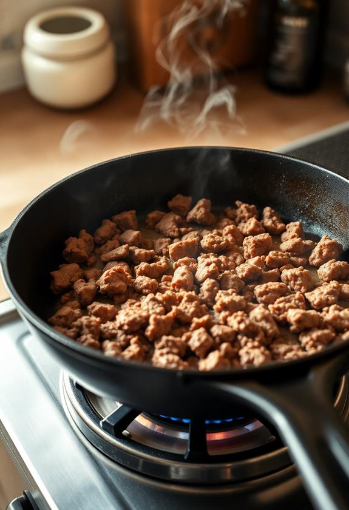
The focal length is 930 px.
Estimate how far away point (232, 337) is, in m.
0.67
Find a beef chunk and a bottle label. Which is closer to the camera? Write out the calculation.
Beef chunk: pixel (286, 306), depth ≈ 69.4 cm
Bottle label: pixel (293, 50), depth ≈ 102.2 cm
Compare the depths: 69.4 < 102.2
Answer: beef chunk
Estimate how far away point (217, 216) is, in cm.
80.8
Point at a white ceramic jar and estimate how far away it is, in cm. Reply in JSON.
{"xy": [68, 57], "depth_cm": 97.0}
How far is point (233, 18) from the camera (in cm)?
103.4
